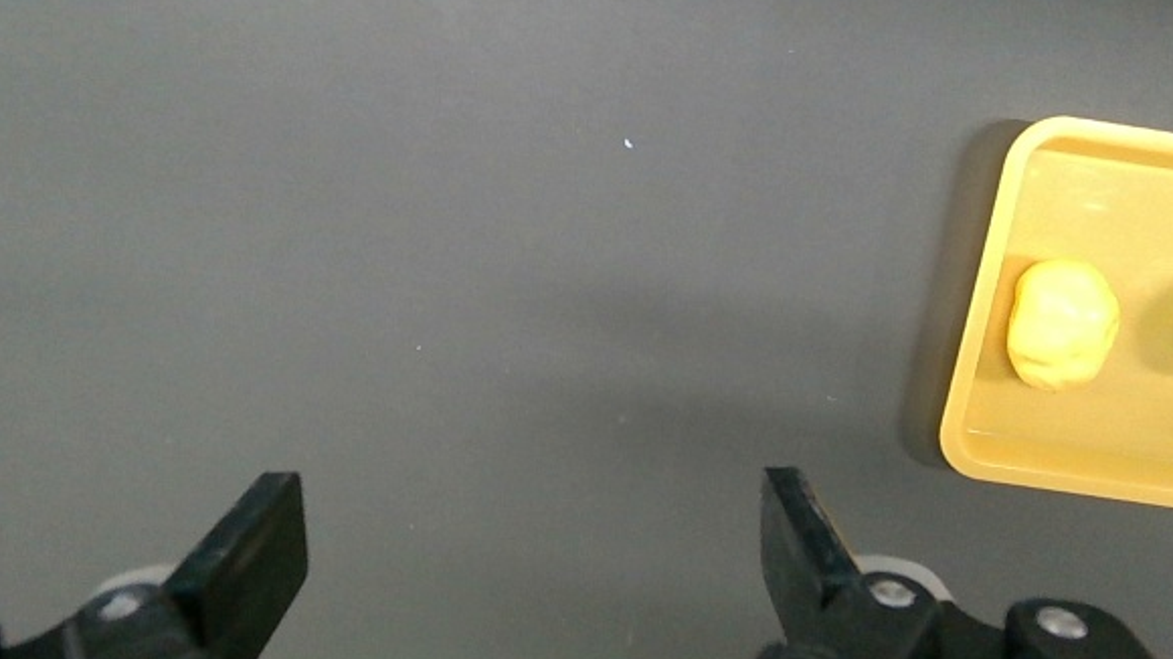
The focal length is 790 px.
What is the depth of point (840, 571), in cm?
11.5
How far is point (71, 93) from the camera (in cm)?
55.3
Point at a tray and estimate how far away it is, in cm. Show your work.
Position in the image: (1119, 197)
Edges: (1079, 491), (1131, 129)
Span in the image = √((1131 - 1079)² + (491 - 129)²) = 366 px
Real span ≈ 26.2 cm
Depth = focal length · real span / span in the image = 790 · 26.2 / 366 = 56.6 cm
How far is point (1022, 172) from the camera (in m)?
0.525
